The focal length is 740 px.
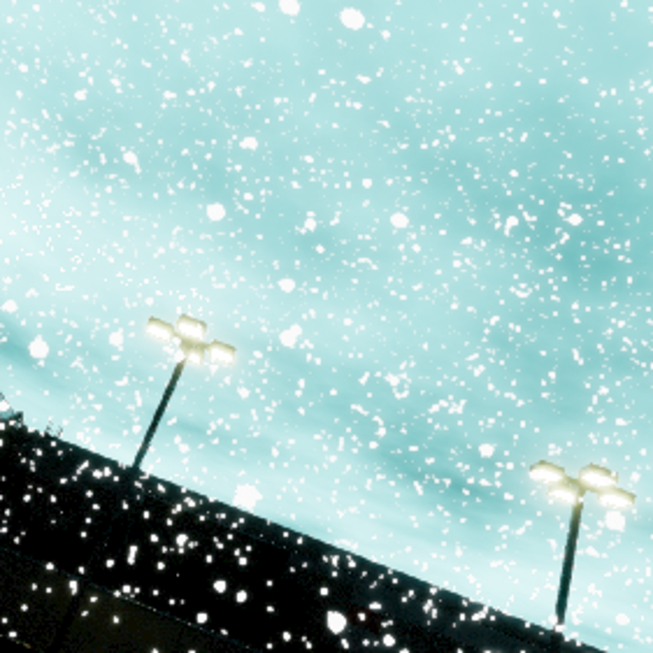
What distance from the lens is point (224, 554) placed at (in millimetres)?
29890

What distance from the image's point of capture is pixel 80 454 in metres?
41.0

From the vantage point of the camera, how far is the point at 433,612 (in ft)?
132

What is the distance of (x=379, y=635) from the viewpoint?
40218 millimetres

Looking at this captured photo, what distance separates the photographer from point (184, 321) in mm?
18597

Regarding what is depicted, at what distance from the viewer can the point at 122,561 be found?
2915cm

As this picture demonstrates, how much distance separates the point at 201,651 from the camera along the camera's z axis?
79.5ft

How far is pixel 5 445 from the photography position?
40.0 m

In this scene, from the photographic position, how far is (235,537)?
30231mm
